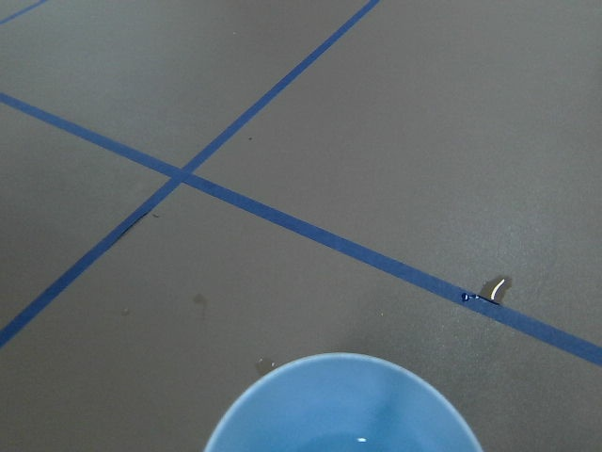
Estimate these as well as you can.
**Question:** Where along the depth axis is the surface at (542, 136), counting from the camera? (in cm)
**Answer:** 30.8 centimetres

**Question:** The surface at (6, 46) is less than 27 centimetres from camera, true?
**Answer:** No

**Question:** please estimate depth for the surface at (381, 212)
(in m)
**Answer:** 0.276 metres

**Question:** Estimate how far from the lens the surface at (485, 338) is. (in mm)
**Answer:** 217 millimetres

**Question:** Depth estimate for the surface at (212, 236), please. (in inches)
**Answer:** 10.9 inches

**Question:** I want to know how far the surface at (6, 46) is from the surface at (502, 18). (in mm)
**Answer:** 531 millimetres

